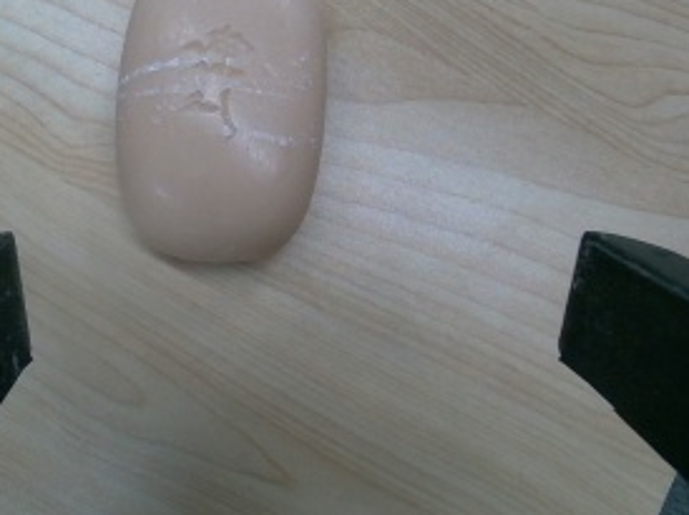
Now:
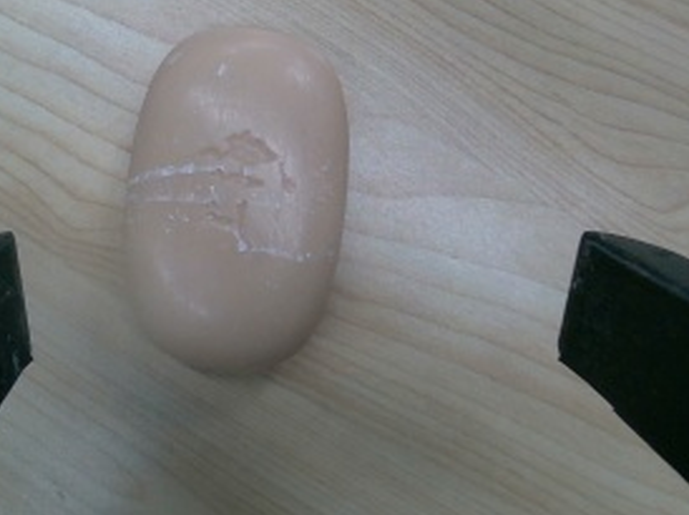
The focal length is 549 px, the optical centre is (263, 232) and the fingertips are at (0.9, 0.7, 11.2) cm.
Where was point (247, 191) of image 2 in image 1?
[230, 80]
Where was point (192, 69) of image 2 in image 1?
out of view
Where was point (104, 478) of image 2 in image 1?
[104, 386]
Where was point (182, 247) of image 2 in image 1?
[170, 135]
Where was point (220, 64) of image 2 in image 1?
out of view
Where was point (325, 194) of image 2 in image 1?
[304, 83]
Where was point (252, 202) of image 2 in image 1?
[235, 89]
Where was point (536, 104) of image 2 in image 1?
[507, 11]
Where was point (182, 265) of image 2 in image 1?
[171, 152]
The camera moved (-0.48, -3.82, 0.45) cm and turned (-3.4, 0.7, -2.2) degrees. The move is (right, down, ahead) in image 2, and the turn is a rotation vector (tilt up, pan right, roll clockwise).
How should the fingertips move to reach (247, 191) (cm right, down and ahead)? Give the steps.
Match in image 1: (230, 80)
Lens distortion: small
With the camera's turn undone = (230, 80) rotated by (3.4, -0.7, 2.2) degrees = (229, 43)
Parallax in y = 43 − 191 = -148 px
Pixels from centre = 43 − 232 = -189 px
Depth = (focal length × move down − pixels from centre × move ahead) / parallax = (549 × (-3.82) − (-189) × 0.45) / (-148) = (-2097.18 − (-85.05)) / (-148) = -2012.13 / (-148) = 13.6 cm
Right of the camera = (x − centre x) × depth / focal length = (247 − 263) × 13.6 / 549 = -0.4 cm
Down from the camera = (y − centre y) × depth / focal length = (191 − 232) × 13.6 / 549 = -1.0 cm
Offset = (right, down, depth) − fingertips = (-0.4, -1.0, 13.6) − (0.9, 0.7, 11.2) = (-1.3, -1.7, 2.4) cm
Between the fingers? no
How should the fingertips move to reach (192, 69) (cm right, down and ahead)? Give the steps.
Match in image 1: out of view, so can't triangulate
Depth by eye ≈ 14.0 cm
Right of the camera = (x − centre x) × depth / focal length = (192 − 263) × 14.0 / 549 = -1.8 cm
Down from the camera = (y − centre y) × depth / focal length = (69 − 232) × 14.0 / 549 = -4.2 cm
Offset = (right, down, depth) − fingertips = (-1.8, -4.2, 14.0) − (0.9, 0.7, 11.2) = (-2.7, -4.9, 2.8) cm
Between the fingers? no
